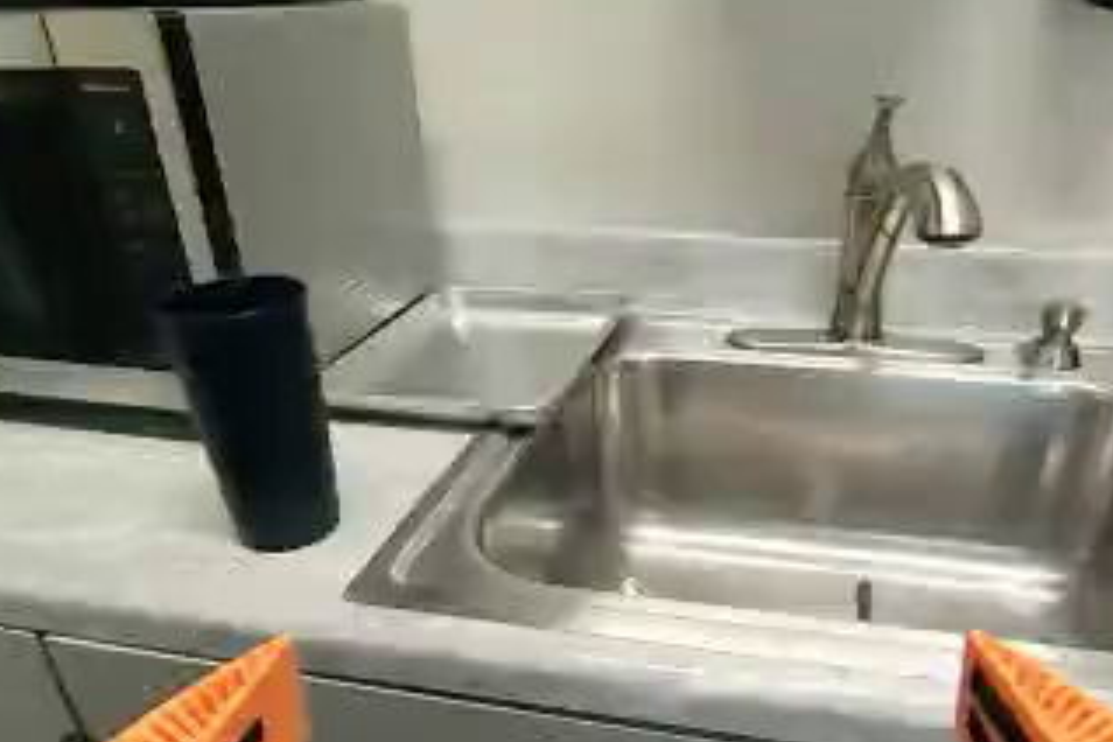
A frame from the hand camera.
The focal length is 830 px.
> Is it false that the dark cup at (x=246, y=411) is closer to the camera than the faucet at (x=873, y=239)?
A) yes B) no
B) no
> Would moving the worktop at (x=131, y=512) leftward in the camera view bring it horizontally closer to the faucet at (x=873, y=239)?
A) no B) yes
A) no
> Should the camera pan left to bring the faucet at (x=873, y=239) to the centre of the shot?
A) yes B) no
B) no
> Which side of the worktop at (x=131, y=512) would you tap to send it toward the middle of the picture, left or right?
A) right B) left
B) left
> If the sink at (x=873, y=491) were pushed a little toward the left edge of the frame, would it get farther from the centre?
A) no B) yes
A) no
